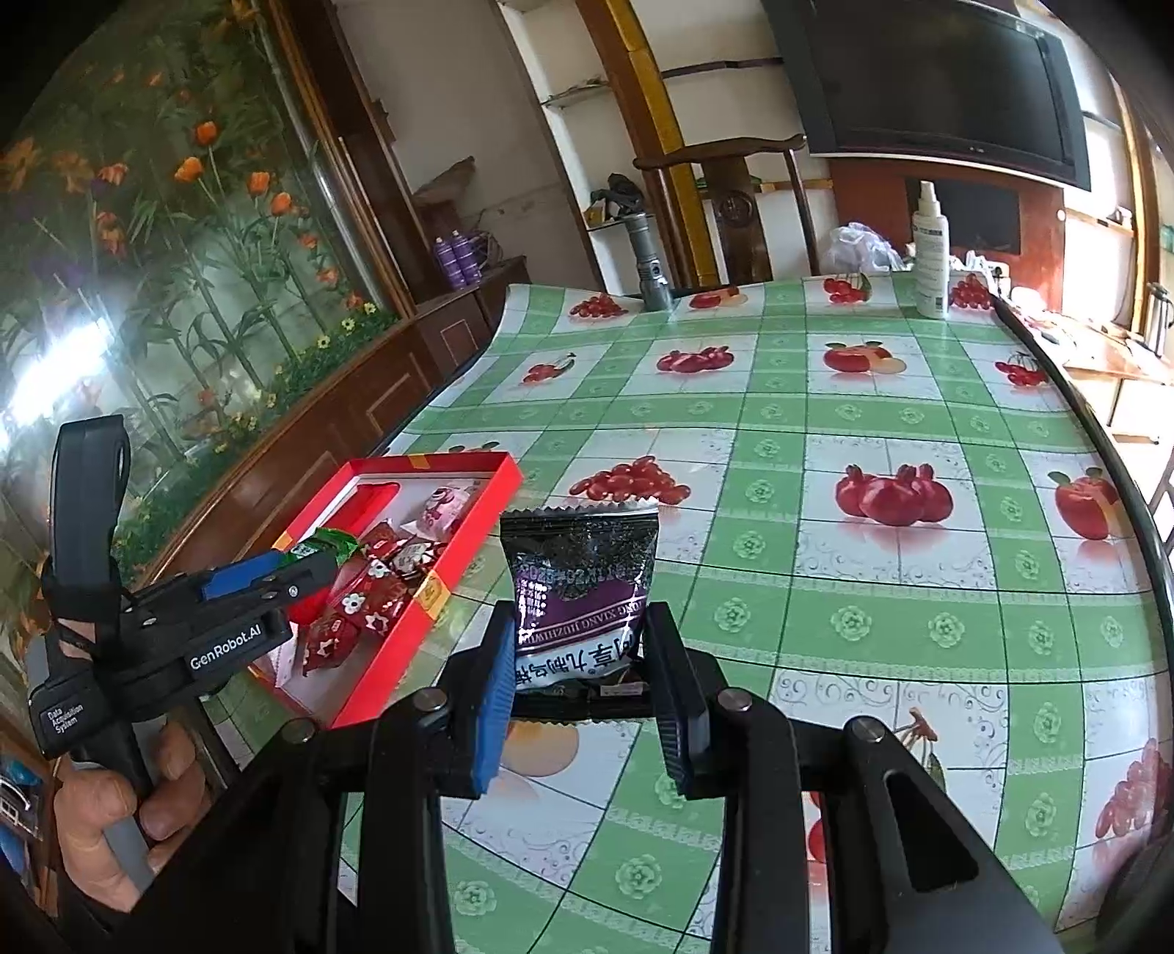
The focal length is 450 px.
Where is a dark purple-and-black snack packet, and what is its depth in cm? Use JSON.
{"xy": [584, 580], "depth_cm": 11.7}
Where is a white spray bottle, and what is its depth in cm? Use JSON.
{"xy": [930, 254], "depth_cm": 35.2}
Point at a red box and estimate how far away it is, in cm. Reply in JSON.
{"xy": [412, 628], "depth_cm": 27.8}
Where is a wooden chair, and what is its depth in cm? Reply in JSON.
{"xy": [734, 206], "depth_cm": 93.1}
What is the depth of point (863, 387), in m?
0.347
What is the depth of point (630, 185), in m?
1.310
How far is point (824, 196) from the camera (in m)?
1.123
